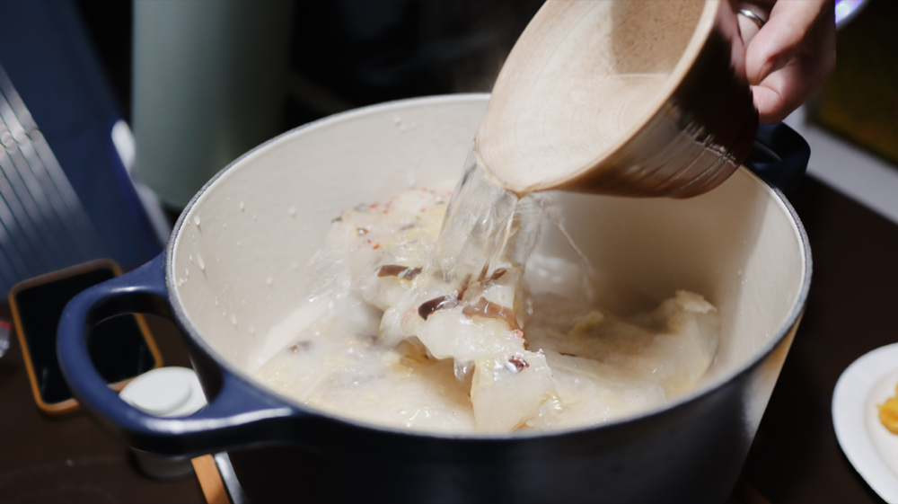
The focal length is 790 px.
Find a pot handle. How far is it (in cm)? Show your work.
Location: (136, 423)
Edges: (66, 306), (261, 443)
Apparent size = √((261 − 66)² + (443 − 306)²) = 238 px
Actual size ≈ 8.5 cm
Depth = focal length × actual size / apparent size = 790 × 8.5 / 238 = 28.2 cm
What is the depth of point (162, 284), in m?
0.34
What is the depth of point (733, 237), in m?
0.41
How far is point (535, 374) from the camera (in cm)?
35.3
